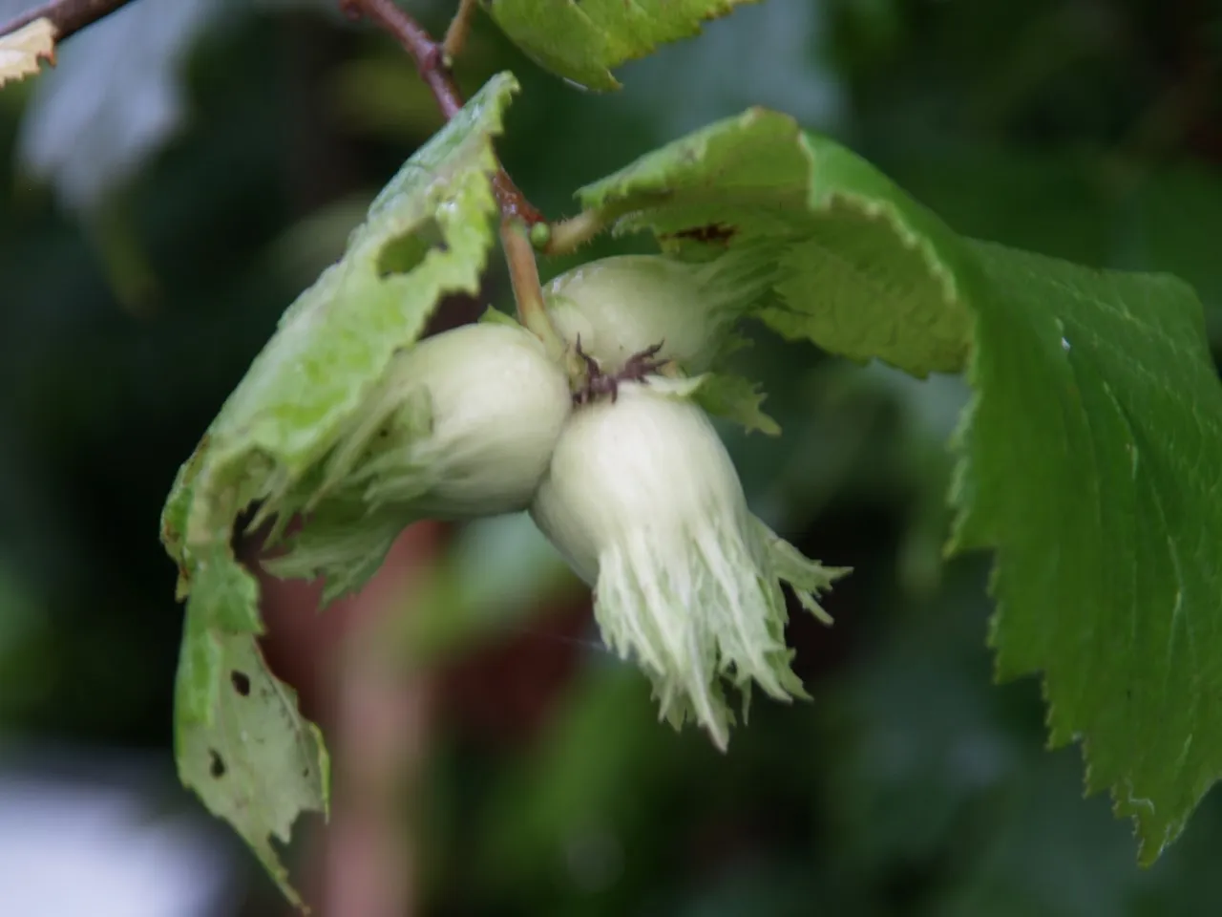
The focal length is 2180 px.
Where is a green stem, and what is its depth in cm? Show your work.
Pixel: (528, 287)
Edge pixels: (506, 219), (553, 358)
Span in pixels = √((553 - 506)² + (358 - 219)²) = 147 px
Actual span ≈ 1.3 cm
Distance from the camera = focal length × actual span / span in pixels = 2180 × 1.3 / 147 = 19.3 cm
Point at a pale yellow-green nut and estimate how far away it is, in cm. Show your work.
Pixel: (675, 554)
Edge pixels: (592, 405), (777, 698)
Span in pixels = √((777 - 592)² + (698 - 405)²) = 347 px
Actual span ≈ 3.0 cm
Distance from the camera = focal length × actual span / span in pixels = 2180 × 3.0 / 347 = 18.8 cm
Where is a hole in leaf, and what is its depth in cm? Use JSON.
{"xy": [410, 248], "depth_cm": 19.5}
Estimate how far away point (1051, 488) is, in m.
0.185
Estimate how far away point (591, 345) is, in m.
0.199
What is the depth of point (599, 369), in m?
0.196
